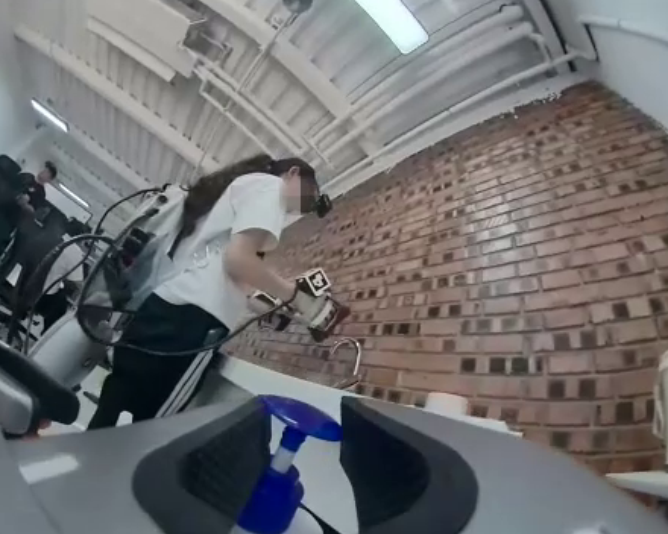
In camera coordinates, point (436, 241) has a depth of 98.0 cm.
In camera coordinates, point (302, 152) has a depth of 214.9 cm.
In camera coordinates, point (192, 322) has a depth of 41.7 cm.
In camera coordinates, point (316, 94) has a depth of 166.9 cm.
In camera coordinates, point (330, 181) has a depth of 228.8 cm.
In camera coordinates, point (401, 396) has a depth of 66.3 cm.
